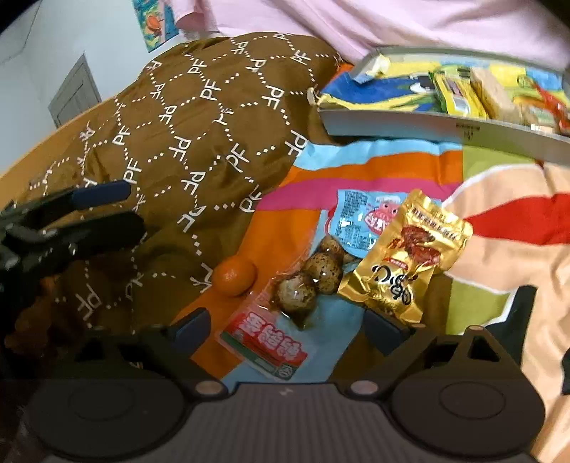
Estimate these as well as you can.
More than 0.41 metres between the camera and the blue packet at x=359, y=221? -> Nope.
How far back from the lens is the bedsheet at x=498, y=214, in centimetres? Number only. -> 16.5
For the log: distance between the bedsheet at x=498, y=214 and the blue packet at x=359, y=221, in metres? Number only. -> 0.123
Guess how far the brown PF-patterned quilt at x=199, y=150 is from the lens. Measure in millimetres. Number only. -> 307
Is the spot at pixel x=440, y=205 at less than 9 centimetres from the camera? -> Nope.
